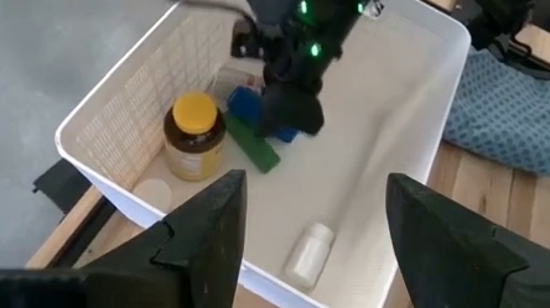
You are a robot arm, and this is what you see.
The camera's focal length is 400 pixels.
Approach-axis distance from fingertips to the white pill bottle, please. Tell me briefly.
I'd say 32.0 cm.
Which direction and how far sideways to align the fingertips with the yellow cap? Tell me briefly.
Should be 11.3 cm to the left.
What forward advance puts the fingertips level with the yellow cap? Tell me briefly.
Roughly 32.8 cm.
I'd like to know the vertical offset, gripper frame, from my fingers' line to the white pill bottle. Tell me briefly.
About 26.5 cm down.
